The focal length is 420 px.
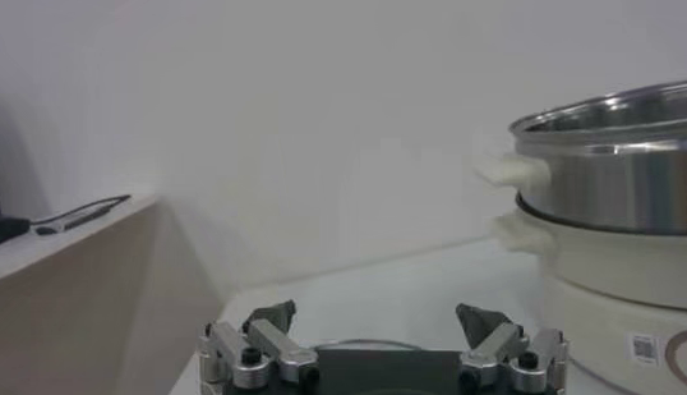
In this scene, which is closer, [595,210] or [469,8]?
[595,210]

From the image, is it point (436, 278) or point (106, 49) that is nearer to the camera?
point (436, 278)

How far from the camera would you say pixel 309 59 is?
26.70 inches

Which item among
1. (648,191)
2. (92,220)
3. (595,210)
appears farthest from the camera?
(92,220)

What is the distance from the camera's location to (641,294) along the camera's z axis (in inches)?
11.46

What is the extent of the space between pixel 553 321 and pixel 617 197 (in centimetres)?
15.9

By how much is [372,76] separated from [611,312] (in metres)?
0.49

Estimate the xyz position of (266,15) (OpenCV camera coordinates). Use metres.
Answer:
(-0.121, -0.284, 0.669)

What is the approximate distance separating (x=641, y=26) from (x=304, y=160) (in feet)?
1.88

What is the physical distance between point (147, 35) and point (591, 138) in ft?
2.18

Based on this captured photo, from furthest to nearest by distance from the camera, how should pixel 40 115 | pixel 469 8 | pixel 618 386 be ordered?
pixel 40 115
pixel 469 8
pixel 618 386

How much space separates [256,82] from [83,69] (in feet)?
0.93

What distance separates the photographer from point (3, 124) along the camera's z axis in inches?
28.80

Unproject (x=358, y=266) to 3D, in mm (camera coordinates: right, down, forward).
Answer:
(26, 121, 735)

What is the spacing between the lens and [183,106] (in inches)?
27.78

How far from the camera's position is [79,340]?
81.7cm

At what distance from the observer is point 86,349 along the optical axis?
0.82 meters

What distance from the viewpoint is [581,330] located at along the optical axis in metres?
0.35

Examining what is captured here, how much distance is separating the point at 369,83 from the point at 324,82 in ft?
0.24

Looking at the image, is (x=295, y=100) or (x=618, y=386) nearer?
(x=618, y=386)

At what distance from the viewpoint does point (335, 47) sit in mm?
673

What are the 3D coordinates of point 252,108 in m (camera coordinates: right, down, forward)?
(-0.149, -0.146, 0.699)

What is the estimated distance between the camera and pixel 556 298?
14.76 inches
